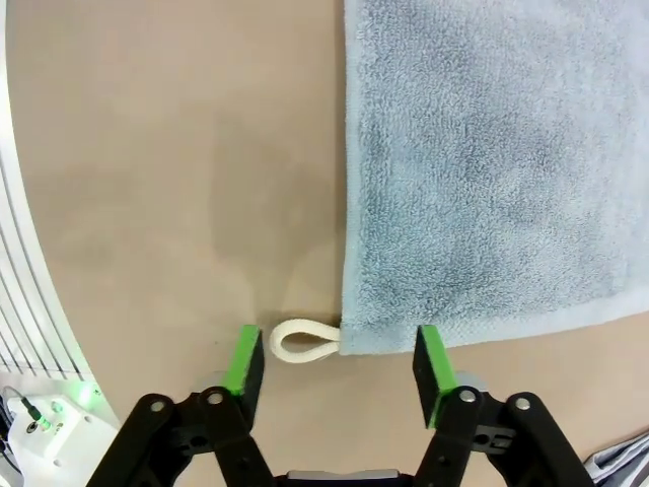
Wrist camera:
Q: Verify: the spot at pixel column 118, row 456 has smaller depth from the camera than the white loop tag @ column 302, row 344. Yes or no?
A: Yes.
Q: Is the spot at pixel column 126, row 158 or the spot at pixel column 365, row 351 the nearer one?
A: The spot at pixel column 126, row 158.
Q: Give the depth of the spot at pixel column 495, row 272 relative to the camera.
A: 154 millimetres.
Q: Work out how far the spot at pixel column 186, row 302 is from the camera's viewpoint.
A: 154 millimetres.
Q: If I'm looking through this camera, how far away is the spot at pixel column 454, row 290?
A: 157 millimetres.
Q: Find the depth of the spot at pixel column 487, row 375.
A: 182 millimetres.
